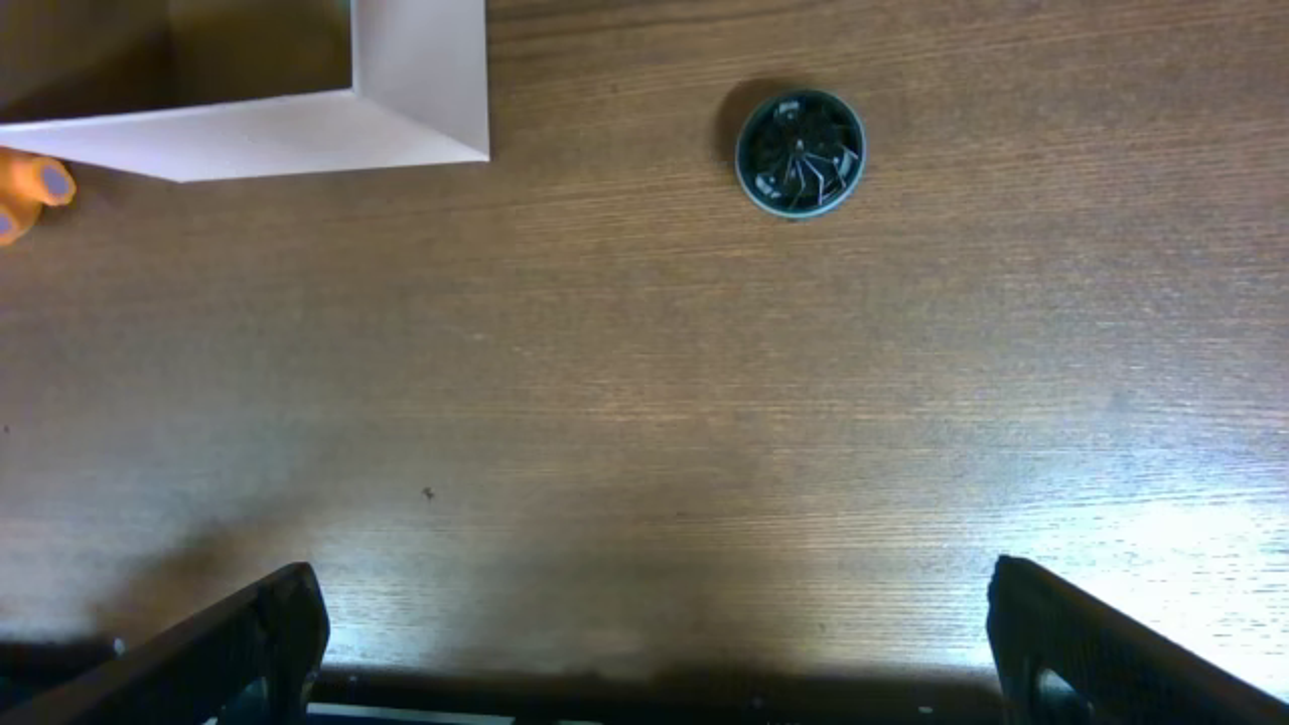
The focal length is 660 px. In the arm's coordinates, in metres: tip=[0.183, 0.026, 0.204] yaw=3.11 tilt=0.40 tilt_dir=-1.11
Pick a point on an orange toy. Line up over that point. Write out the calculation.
Orange toy: at (37, 184)
Spot straight below the gripper: (733, 402)
Gap right in the picture: about -0.375 m
Gap up in the picture: about 0.110 m
Picture right, in the arm's axes = (cos(yaw), sin(yaw)) = (cos(3.11), sin(3.11)) = (-1.000, 0.032)
Picture up, in the arm's axes = (-sin(yaw), cos(yaw)) = (-0.032, -1.000)
Move = gap right * picture right + gap up * picture up = -0.375 * (-1.000, 0.032) + 0.110 * (-0.032, -1.000) = (0.371, -0.122) m
New position = tip + move = (0.183, 0.026) + (0.371, -0.122) = (0.554, -0.096) m
Length of the move = sqrt(0.371^2 + (-0.122)^2) = 0.391 m
Lined up before moving (within 0.02 m)? 0.391 >= 0.02, so no
